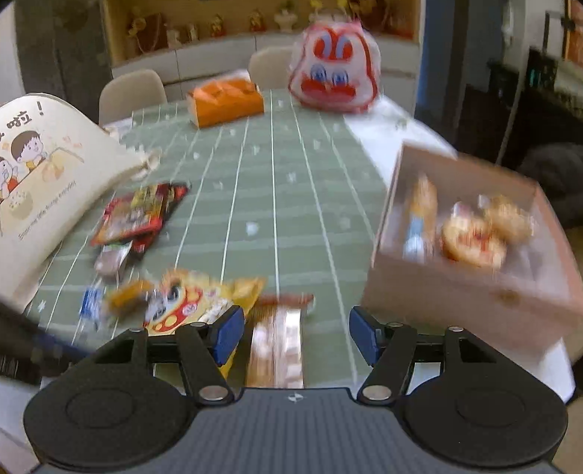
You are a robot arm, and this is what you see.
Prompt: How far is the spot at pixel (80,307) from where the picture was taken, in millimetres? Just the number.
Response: 215

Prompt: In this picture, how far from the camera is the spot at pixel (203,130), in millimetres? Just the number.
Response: 523

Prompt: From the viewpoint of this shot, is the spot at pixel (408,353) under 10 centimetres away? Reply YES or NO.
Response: YES

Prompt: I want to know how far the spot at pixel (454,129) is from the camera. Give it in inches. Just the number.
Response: 98.4

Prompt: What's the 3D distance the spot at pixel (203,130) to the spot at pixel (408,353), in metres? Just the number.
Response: 0.562

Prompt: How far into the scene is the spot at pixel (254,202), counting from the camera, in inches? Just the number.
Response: 12.9

